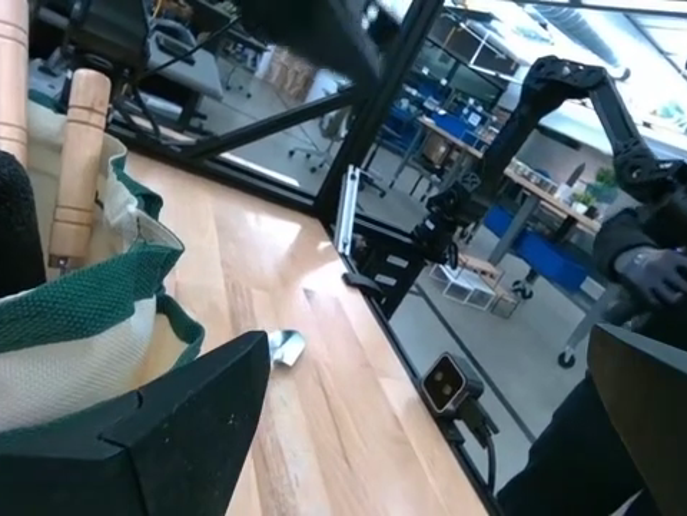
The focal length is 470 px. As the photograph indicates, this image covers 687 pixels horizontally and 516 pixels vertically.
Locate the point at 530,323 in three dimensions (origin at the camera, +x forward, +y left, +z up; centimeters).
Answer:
(376.9, -157.3, -54.8)

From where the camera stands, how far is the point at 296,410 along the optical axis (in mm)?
350

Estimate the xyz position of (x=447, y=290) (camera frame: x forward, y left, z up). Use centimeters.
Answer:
(345.6, -78.9, -24.4)

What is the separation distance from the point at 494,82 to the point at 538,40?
22.02 inches

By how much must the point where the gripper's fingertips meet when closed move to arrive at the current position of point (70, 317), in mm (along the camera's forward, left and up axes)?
(17, 90, 5)

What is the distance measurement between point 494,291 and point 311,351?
3347 millimetres

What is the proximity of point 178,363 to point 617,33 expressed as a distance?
5.211 meters

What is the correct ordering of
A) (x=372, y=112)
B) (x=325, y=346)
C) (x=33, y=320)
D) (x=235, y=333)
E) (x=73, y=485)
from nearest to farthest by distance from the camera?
1. (x=73, y=485)
2. (x=33, y=320)
3. (x=235, y=333)
4. (x=325, y=346)
5. (x=372, y=112)

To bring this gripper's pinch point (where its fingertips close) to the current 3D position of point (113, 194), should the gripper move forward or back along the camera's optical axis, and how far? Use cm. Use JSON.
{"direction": "forward", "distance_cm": 9.6}

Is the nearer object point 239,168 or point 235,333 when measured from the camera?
point 235,333

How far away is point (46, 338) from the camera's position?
0.411ft

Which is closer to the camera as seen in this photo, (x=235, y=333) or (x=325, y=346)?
(x=235, y=333)

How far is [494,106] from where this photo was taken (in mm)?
4675

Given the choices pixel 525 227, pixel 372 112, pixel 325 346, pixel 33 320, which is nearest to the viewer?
pixel 33 320

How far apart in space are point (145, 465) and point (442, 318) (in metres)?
3.050

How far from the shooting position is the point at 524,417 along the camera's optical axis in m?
2.318

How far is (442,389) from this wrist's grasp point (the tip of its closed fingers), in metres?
0.337

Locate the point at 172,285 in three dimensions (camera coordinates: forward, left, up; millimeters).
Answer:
(416, 147, -24)

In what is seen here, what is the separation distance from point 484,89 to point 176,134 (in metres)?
4.555

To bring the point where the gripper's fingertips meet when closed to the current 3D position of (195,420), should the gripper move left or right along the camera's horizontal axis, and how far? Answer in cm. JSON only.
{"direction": "left", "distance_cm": 4.3}

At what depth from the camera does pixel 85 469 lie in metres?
0.054

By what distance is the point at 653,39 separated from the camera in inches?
157.18

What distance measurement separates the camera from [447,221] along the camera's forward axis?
0.866 m

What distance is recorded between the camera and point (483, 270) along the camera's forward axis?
3.604 meters

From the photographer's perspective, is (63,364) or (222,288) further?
(222,288)

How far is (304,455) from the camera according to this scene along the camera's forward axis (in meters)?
0.314
